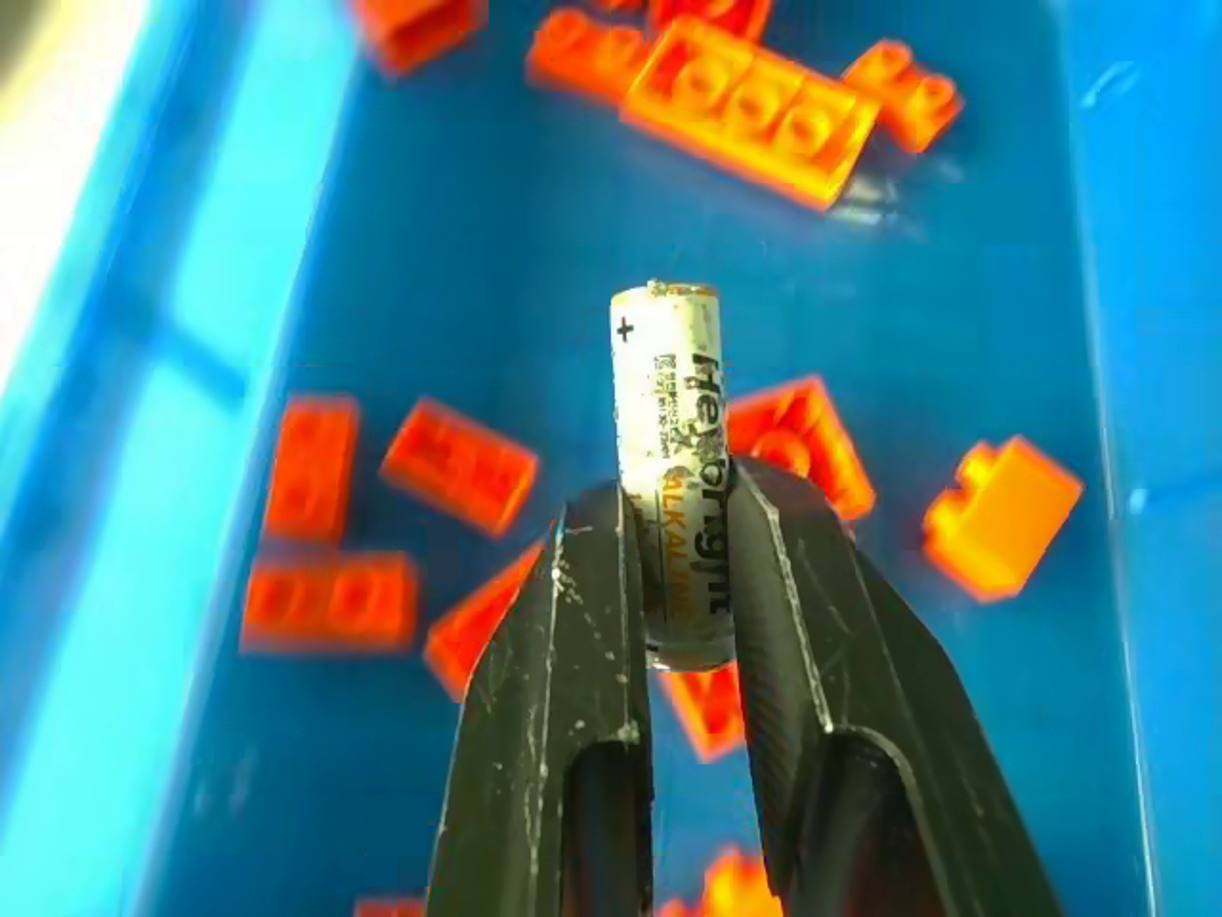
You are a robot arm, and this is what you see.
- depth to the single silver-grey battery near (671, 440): 9.3 centimeters.
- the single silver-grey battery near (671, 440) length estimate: 4.9 centimeters.
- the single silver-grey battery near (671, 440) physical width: 1.4 centimeters.
